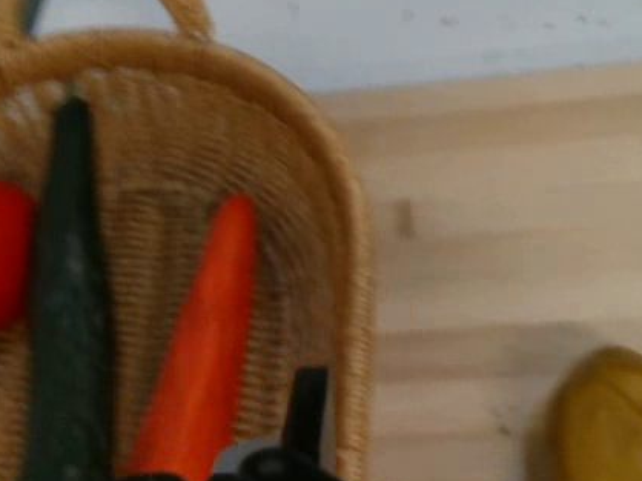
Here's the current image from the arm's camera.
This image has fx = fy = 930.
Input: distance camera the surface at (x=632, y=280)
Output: Approximately 16.2 inches.
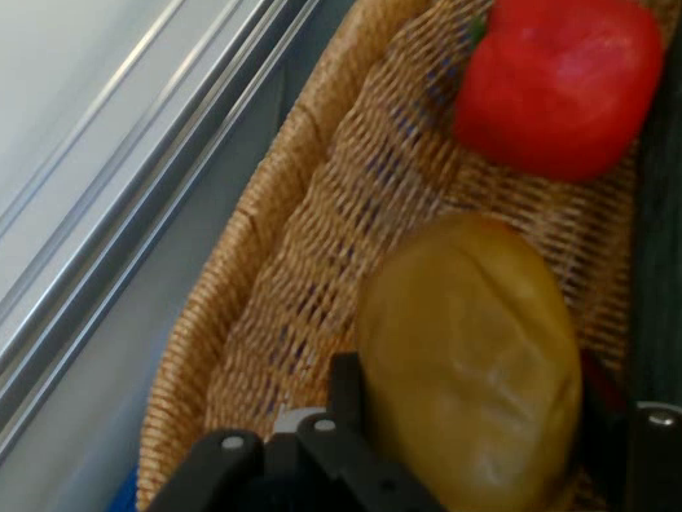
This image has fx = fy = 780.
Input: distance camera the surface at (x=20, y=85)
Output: Approximately 15.7 inches.
